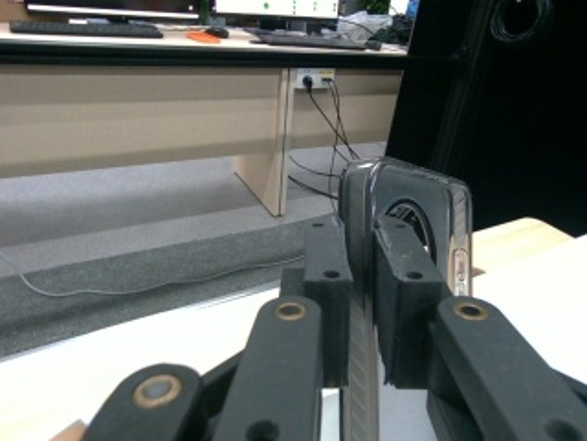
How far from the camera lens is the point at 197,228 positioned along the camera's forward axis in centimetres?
179.5

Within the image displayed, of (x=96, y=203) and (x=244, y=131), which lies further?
(x=96, y=203)

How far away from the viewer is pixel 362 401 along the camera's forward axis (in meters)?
0.10

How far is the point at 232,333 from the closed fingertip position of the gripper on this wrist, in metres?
0.33

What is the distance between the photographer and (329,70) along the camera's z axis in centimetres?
157.4

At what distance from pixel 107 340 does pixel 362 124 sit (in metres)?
1.56

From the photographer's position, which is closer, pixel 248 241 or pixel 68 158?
pixel 68 158

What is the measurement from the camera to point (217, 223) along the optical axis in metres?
1.84

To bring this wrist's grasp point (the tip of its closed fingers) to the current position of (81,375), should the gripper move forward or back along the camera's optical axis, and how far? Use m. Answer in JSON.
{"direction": "forward", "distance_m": 0.252}

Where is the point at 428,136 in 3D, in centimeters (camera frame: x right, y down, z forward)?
(50.7, -31.3, 145.9)

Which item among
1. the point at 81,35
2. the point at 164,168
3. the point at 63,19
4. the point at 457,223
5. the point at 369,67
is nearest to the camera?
the point at 457,223

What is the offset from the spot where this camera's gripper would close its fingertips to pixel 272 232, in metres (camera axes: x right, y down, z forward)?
(-0.108, 0.046, 1.680)

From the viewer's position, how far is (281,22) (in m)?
1.80

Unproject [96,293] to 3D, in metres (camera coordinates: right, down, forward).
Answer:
(-0.689, 0.255, 1.446)

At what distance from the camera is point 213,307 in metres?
0.45

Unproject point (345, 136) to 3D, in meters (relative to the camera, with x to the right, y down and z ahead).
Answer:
(0.236, -0.372, 1.765)

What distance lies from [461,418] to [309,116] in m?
1.67

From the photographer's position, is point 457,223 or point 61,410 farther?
point 61,410

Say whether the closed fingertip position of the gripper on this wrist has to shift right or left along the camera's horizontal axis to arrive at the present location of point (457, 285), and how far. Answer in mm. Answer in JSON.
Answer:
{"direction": "right", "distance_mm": 42}

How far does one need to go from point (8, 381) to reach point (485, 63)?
1.42 meters

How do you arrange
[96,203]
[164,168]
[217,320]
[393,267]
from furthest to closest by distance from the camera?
[164,168]
[96,203]
[217,320]
[393,267]

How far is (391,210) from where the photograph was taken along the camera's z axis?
12.9cm

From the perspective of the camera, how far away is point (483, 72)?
1.28 m

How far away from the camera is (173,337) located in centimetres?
40.6

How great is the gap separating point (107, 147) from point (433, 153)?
3.924ft

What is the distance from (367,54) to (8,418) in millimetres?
1178

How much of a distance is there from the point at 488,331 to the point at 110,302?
152.6cm
